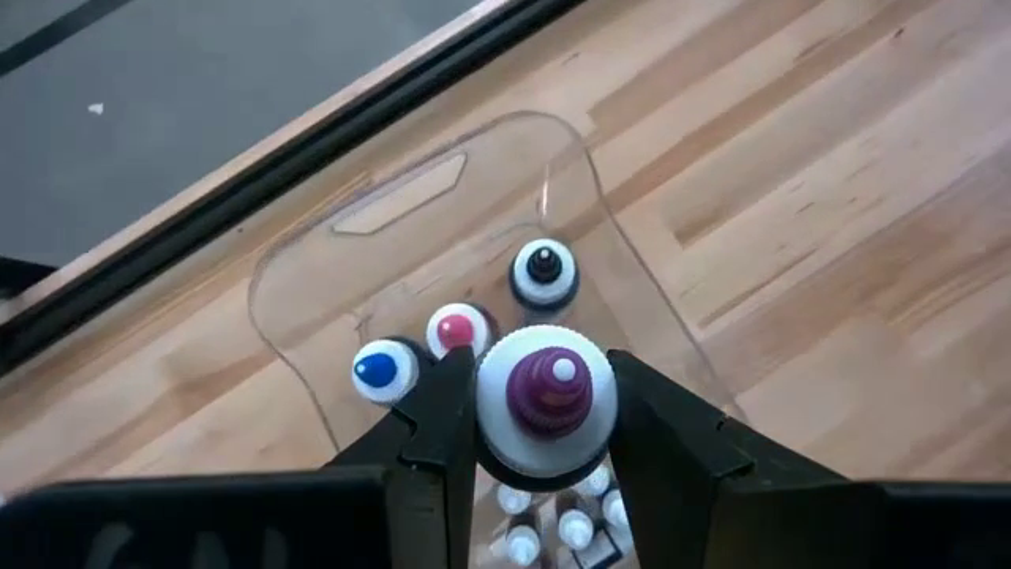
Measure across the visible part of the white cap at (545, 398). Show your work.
True size ≈ 2.7 cm
Opposite edges: (538, 326), (554, 476)
Size in the image = √((554 − 538)² + (476 − 326)²) = 151 px
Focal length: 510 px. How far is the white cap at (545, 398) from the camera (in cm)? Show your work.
Distance from the camera = focal length × true size / size in the image = 510 × 2.7 / 151 = 9.1 cm
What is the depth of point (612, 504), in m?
0.269
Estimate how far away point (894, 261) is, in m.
0.316
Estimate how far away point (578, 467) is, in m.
0.089
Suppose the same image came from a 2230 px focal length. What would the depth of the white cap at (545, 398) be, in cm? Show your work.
Distance from the camera = focal length × true size / size in the image = 2230 × 2.7 / 151 = 39.9 cm
